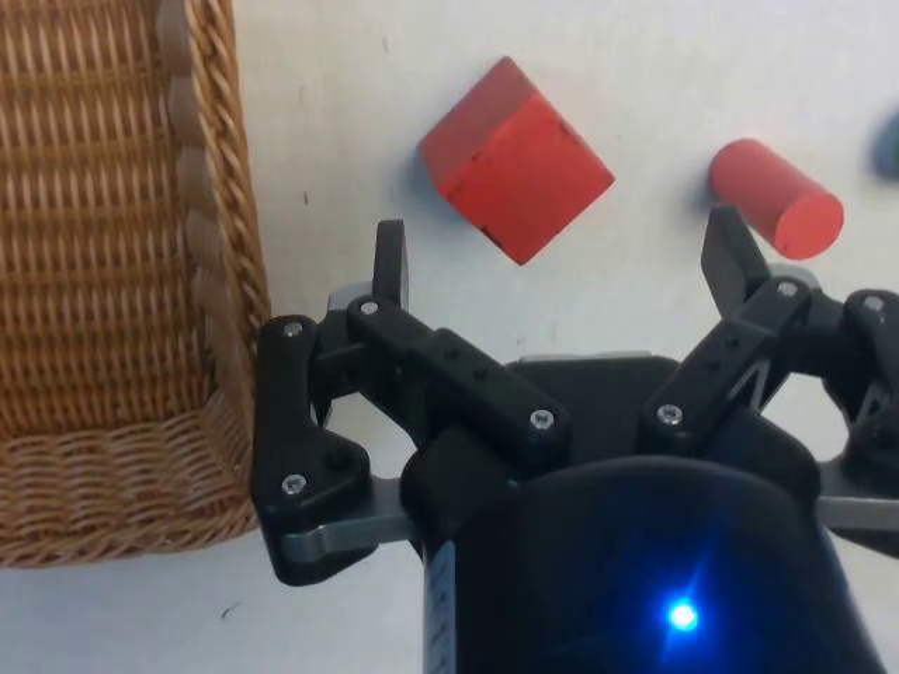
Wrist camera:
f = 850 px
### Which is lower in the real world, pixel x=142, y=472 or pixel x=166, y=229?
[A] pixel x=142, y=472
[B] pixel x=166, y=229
B

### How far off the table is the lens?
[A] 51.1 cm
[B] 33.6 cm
B

